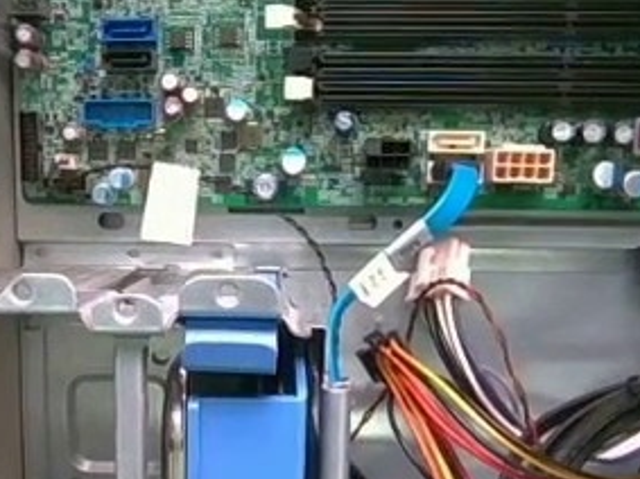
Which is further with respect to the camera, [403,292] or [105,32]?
[403,292]

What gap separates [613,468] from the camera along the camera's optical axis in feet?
0.964

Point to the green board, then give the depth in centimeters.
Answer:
(403, 19), 29.4 centimeters

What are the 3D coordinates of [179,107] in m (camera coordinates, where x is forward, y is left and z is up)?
(0.291, 0.045, 0.042)

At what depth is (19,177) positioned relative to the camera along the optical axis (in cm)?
29.6

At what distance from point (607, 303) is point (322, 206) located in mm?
104

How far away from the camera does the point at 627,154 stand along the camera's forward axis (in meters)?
0.302

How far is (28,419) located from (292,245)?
11.4cm

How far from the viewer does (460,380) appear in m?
0.289

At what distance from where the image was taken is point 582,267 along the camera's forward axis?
31.6 cm

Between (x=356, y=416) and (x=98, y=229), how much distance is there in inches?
4.38

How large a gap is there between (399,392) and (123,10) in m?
0.149

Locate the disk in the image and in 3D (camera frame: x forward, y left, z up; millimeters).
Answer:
[245,459], at (159, 13, -40)

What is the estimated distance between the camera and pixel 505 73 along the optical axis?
0.969ft

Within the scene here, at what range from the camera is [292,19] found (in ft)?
0.912

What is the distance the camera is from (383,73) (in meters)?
0.294

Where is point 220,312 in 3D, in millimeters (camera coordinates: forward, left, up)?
(156, 18, -13)
